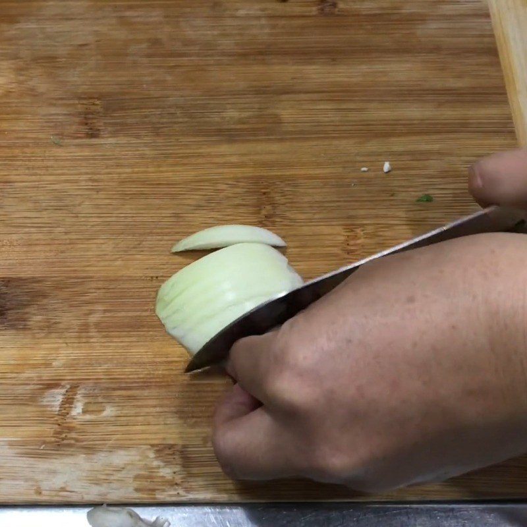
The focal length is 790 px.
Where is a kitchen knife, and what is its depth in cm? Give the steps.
Position in the image: (335, 277)
Endpoints: (188, 367), (522, 211)
Size in pixels = √((522 - 188)² + (367 - 211)²) = 369 px
Real size ≈ 18.4 cm
Depth = focal length · real size / size in pixels = 790 · 18.4 / 369 = 39.4 cm
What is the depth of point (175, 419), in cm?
41.7
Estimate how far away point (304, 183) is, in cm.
46.1
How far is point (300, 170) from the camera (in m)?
0.46
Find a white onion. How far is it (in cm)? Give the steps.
Position in the image: (221, 290)
Endpoints: (162, 321), (286, 259)
Size in pixels = √((286 - 162)² + (321 - 259)²) = 139 px
Real size ≈ 7.3 cm
Depth = focal length · real size / size in pixels = 790 · 7.3 / 139 = 41.5 cm
